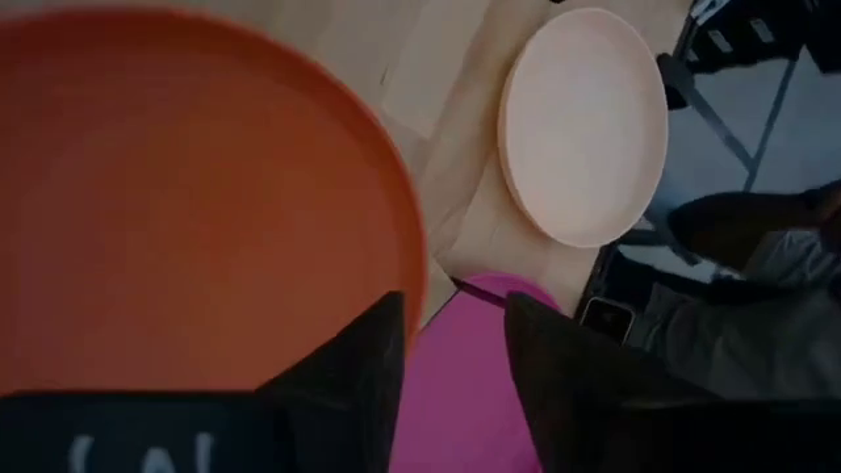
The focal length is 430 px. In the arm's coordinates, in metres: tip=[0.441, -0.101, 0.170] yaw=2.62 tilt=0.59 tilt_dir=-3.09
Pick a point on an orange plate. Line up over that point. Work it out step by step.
Orange plate: pixel (212, 216)
Going straight down, the gripper lands at: (324, 269)
Gap right in the picture ≈ -0.051 m
Gap up in the picture ≈ 0.027 m
Picture right, in the arm's axes = (cos(yaw), sin(yaw)) = (cos(2.62), sin(2.62)) = (-0.867, 0.498)
Picture up, in the arm's axes = (-sin(yaw), cos(yaw)) = (-0.498, -0.867)
Move = gap right × picture right + gap up × picture up = -0.051 × (-0.867, 0.498) + 0.027 × (-0.498, -0.867) = (0.031, -0.049) m
New position = tip + move = (0.441, -0.101) + (0.031, -0.049) = (0.472, -0.150) m
Distance to move = √(0.031² + (-0.049)²) = 0.058 m
Lined up to begin with (within 0.02 m)? 0.058 ≥ 0.02, so no
